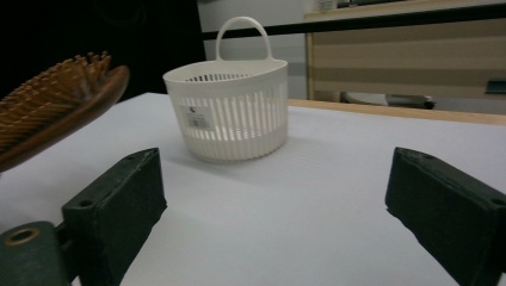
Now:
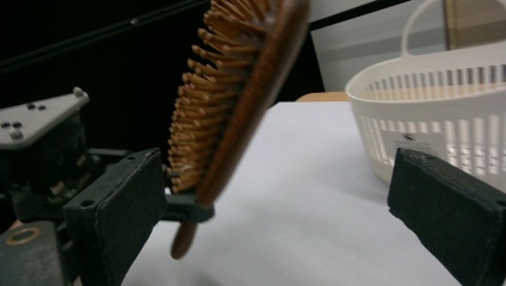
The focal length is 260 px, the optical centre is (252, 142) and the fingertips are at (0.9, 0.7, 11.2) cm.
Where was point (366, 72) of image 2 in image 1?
[191, 66]
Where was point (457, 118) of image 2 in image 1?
[215, 97]
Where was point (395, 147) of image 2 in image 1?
[188, 118]
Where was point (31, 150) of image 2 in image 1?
out of view
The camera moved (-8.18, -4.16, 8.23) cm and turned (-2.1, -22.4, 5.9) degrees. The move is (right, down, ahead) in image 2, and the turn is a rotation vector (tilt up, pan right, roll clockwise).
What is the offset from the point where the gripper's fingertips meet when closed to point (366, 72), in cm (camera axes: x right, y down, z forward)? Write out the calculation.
Match in image 1: (191, 66)
Lens distortion: small
With the camera's turn undone = (191, 66) rotated by (2.1, 22.4, -5.9) degrees = (286, 58)
Shift in x = 286 - 366 = -80 px
Pixels from centre = 286 - 252 = 34 px
Depth = (focal length * move right - pixels from centre * move ahead) / shift = (260 * (-8.18) - 34 * 8.23) / (-80) = (-2126.8 - 279.82) / (-80) = -2406.62 / (-80) = 30.1 cm
Right of the camera: about 13.4 cm
Down from the camera: about -8.3 cm
From the fingertips = (right, down, depth) - fingertips = (13.4, -8.3, 30.1) - (0.9, 0.7, 11.2) = (12.5, -9.0, 18.9) cm
Between the fingers? no
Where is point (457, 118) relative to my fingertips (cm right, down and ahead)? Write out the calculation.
Match in image 1: (215, 97)
Lens distortion: small
With the camera's turn undone = (215, 97) rotated by (2.1, 22.4, -5.9) degrees = (313, 85)
Shift in x = 313 - 457 = -144 px
Pixels from centre = 313 - 252 = 61 px
Depth = (focal length * move right - pixels from centre * move ahead) / shift = (260 * (-8.18) - 61 * 8.23) / (-144) = (-2126.8 - 502.03) / (-144) = -2628.83 / (-144) = 18.3 cm
Right of the camera: about 14.6 cm
Down from the camera: about -1.7 cm
From the fingertips = (right, down, depth) - fingertips = (14.6, -1.7, 18.3) - (0.9, 0.7, 11.2) = (13.7, -2.4, 7.1) cm
Between the fingers? no
